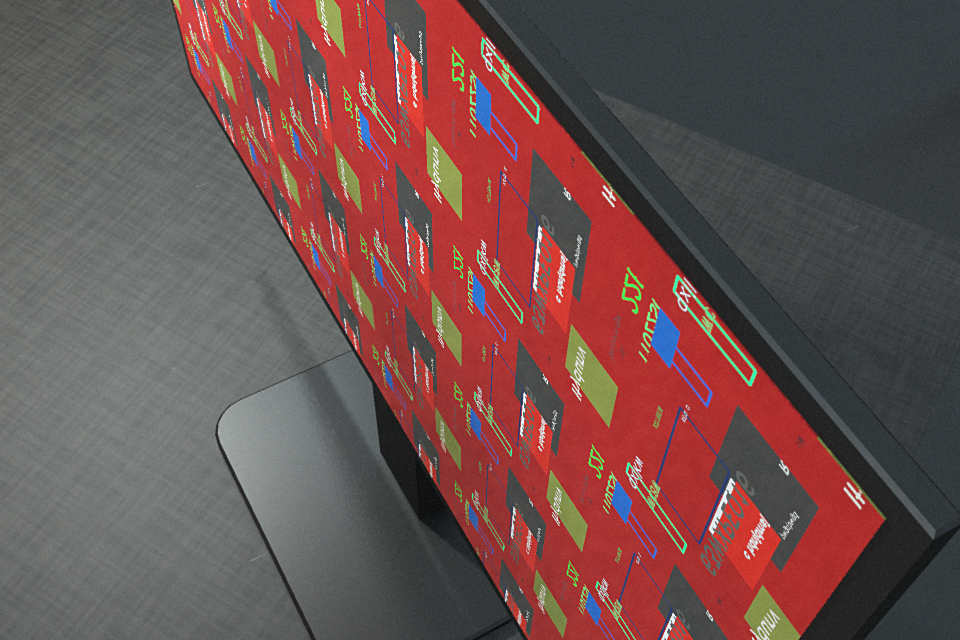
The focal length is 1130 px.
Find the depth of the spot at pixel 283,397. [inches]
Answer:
30.0 inches
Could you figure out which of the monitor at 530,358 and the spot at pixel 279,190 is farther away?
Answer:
the spot at pixel 279,190
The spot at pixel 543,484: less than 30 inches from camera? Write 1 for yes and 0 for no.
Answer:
1
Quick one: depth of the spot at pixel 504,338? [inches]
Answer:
14.8 inches
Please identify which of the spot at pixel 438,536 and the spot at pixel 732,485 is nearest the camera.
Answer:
the spot at pixel 732,485
